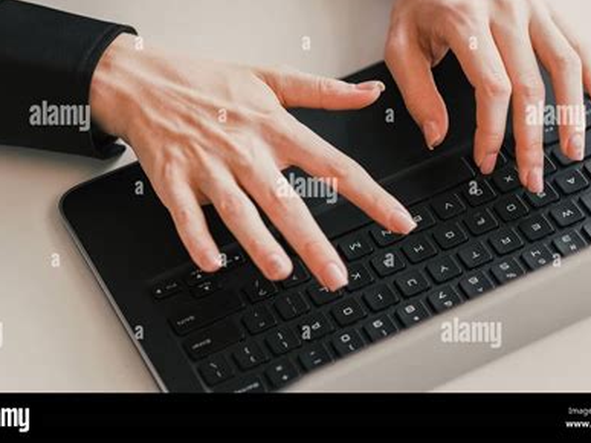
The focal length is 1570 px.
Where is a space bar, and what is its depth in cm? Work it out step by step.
Position in the image: (402, 190)
Endpoints: (321, 226), (466, 164)
Apparent size = √((466 − 321)² + (226 − 164)²) = 158 px
Actual size ≈ 8.7 cm
Distance = focal length × actual size ÷ apparent size = 1570 × 8.7 ÷ 158 = 86.4 cm
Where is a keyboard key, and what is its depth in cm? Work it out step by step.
Position in the image: (205, 312)
Endpoints: (171, 326), (238, 298)
Apparent size = √((238 − 171)² + (326 − 298)²) = 73 px
Actual size ≈ 3.8 cm
Distance = focal length × actual size ÷ apparent size = 1570 × 3.8 ÷ 73 = 81.7 cm
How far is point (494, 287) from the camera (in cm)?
82.4
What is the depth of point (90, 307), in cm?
84.1
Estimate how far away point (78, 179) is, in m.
0.892
